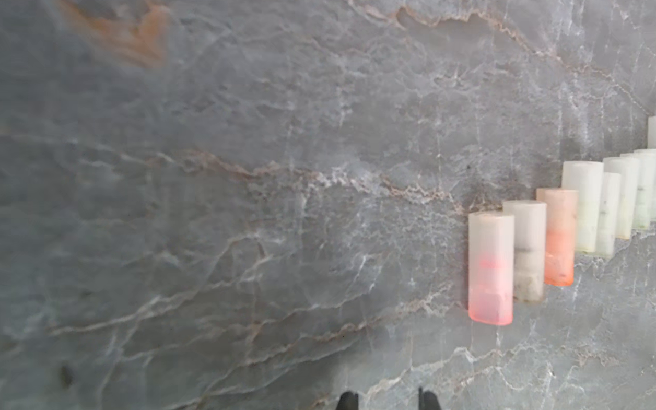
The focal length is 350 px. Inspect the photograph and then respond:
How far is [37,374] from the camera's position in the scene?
3.12 inches

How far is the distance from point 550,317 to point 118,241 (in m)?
0.163

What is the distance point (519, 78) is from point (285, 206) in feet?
0.331

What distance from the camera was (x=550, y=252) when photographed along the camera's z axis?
0.411 ft

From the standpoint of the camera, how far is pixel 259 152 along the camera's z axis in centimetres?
9.1

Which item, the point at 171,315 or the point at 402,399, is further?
the point at 402,399

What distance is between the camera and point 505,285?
112mm

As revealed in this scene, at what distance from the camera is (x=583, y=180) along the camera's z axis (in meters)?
0.130

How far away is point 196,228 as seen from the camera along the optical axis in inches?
3.44

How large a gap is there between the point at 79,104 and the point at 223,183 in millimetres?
29

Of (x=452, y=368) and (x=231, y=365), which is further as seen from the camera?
(x=452, y=368)

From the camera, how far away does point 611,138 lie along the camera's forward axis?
0.504 feet

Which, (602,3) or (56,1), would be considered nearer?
(56,1)

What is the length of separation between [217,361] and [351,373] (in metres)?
0.039

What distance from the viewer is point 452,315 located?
12.1cm

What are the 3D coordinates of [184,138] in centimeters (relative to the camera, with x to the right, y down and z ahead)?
(-3.1, -1.4, 8.5)

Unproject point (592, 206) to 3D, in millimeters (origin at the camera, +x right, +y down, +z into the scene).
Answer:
(111, 0, 130)
